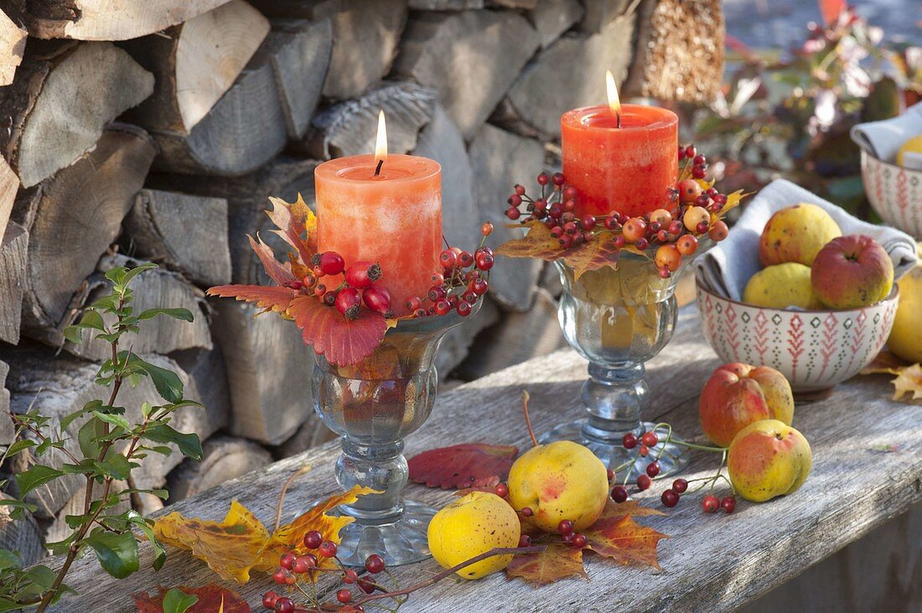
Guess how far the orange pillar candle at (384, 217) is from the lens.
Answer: Estimated at 0.908 meters.
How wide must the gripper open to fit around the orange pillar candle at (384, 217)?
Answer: I'd estimate 0.081 meters.
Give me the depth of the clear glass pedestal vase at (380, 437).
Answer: Around 0.953 meters.
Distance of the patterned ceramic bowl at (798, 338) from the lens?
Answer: Somewhere near 1.122 meters.
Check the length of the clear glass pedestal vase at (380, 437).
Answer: I'd put the clear glass pedestal vase at (380, 437) at 0.150 meters.
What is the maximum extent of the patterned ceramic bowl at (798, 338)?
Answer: My estimate is 0.130 meters.
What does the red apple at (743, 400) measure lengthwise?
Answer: About 0.065 meters, I think.
